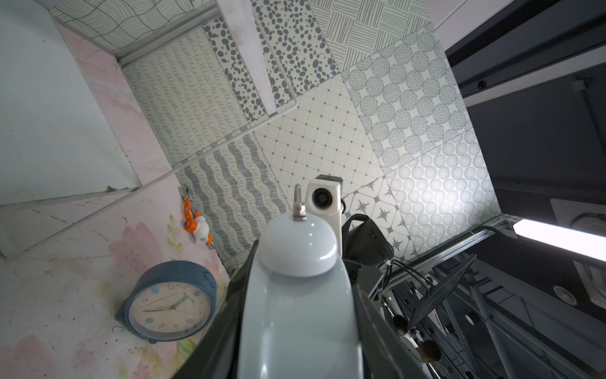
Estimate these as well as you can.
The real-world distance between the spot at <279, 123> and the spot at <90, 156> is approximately 22 in.
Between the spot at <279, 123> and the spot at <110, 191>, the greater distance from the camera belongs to the spot at <279, 123>.
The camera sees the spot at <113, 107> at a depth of 20 in.
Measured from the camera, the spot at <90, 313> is 11 in away.
